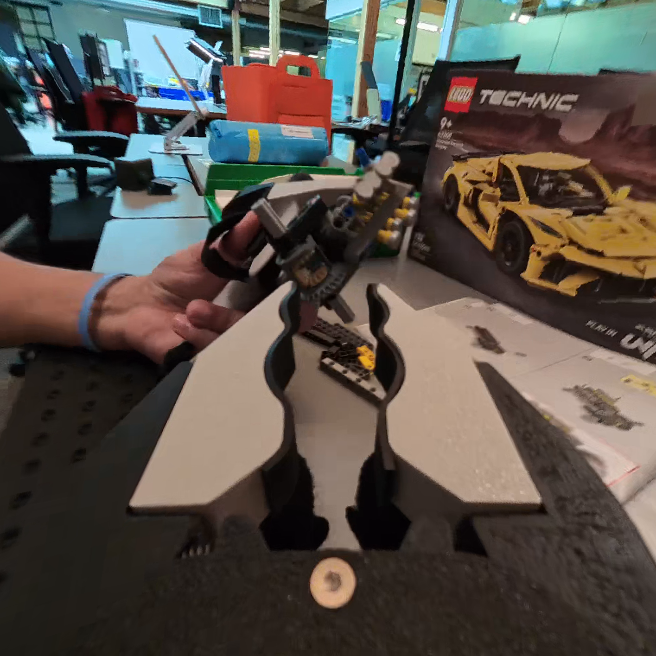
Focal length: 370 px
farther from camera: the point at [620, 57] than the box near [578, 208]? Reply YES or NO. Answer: YES
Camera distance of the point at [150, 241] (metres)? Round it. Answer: 0.58 m
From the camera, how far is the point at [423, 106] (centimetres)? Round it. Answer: 155 cm
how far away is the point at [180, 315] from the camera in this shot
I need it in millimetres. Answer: 244 mm
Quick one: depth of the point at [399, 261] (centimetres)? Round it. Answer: 60 cm
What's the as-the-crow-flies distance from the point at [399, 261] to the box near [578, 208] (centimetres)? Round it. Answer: 26 cm
